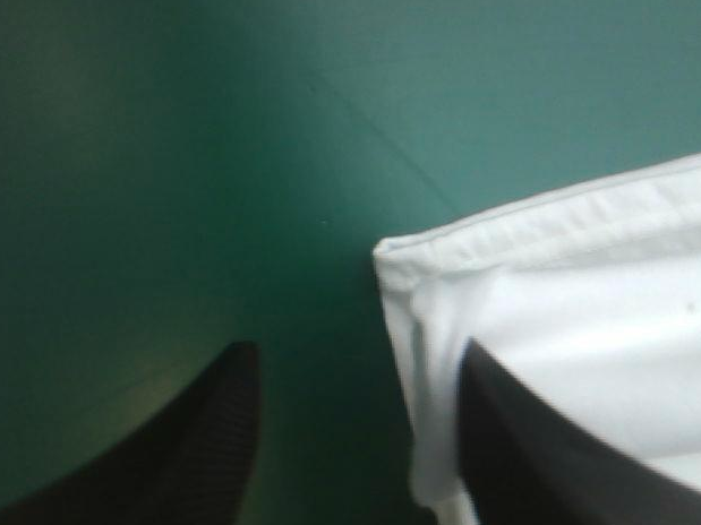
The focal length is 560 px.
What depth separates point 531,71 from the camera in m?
0.192

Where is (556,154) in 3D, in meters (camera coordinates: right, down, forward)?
(0.070, -0.037, 0.191)

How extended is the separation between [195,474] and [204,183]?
0.435 ft

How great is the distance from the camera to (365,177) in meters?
0.194

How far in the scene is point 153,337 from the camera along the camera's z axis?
7.76 inches

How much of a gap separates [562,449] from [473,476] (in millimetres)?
31

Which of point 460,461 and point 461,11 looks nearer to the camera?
point 460,461

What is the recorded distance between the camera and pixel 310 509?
7.58 inches

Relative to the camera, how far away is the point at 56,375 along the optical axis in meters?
0.199

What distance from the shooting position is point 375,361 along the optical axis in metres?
0.192

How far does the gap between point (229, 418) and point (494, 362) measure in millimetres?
48

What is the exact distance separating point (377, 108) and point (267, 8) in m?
0.053

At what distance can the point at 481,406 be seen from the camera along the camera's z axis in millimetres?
96

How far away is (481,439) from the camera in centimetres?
9.8

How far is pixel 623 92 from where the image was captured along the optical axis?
0.624 feet

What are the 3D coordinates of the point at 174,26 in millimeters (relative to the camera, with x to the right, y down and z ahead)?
(-63, -85, 198)

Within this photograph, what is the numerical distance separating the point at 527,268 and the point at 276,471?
106 millimetres

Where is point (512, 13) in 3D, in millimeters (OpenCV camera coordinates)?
(56, -87, 193)

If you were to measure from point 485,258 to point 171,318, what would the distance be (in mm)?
108
